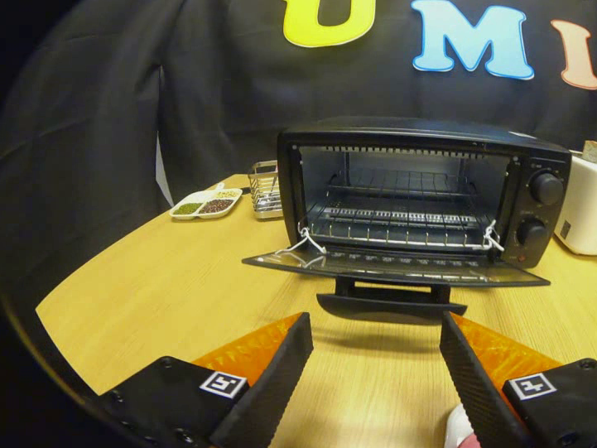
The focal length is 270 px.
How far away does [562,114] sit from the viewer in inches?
16.35

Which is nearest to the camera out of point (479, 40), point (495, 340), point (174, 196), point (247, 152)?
point (495, 340)

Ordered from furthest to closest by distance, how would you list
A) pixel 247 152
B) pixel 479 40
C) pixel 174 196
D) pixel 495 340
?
pixel 174 196 → pixel 247 152 → pixel 479 40 → pixel 495 340

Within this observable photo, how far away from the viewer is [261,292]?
0.363 metres

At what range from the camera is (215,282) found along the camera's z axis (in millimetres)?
389

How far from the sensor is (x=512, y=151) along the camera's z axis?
0.197m

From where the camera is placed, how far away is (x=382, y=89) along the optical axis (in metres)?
0.607

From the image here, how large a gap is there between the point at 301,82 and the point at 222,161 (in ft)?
1.344

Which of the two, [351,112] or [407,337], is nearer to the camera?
[407,337]

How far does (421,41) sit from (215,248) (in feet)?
2.486

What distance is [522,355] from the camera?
0.069 m

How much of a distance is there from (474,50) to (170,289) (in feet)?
3.025

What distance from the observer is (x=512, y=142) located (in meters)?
0.198

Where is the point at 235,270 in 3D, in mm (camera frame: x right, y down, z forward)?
(-105, 84, 417)

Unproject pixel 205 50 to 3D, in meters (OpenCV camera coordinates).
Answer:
(-0.407, -0.671, 0.711)

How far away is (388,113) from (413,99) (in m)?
0.082

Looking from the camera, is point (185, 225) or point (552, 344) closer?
point (552, 344)

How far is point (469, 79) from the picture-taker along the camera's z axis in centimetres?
50.1

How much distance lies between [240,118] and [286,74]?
0.214m

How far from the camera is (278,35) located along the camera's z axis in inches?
24.37

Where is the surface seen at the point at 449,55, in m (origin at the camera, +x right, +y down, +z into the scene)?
(0.358, -0.525, 0.487)

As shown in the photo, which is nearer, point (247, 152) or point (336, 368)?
point (336, 368)

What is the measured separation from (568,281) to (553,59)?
0.743 metres
